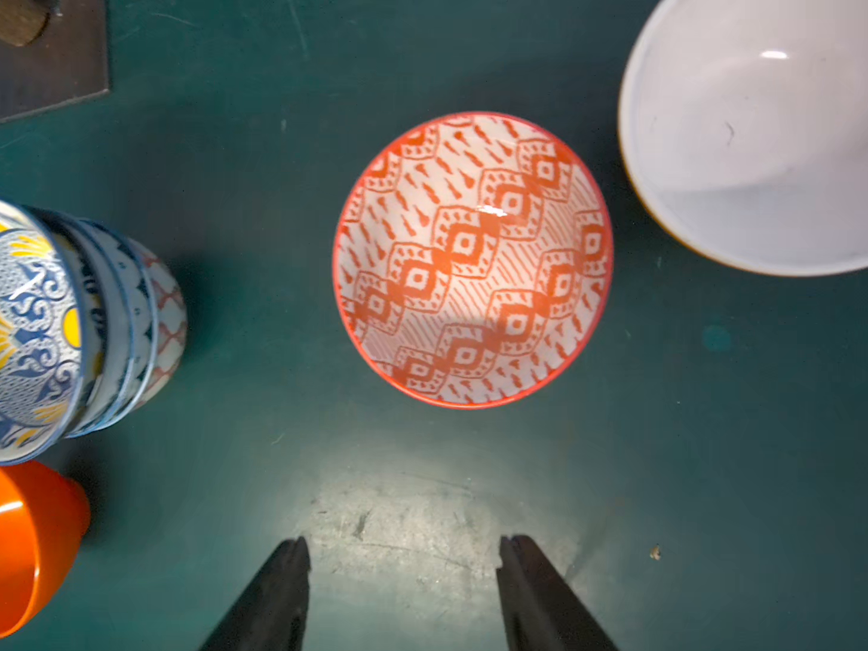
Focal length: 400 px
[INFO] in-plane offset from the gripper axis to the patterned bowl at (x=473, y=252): right by 3.6 centimetres, up by 3.3 centimetres
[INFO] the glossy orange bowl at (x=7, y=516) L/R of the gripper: left
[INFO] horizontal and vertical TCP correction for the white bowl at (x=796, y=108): right by 17.7 centimetres, up by 9.6 centimetres
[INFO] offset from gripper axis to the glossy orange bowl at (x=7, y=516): left by 30.2 centimetres, down by 16.0 centimetres
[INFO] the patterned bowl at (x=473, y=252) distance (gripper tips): 15.8 centimetres
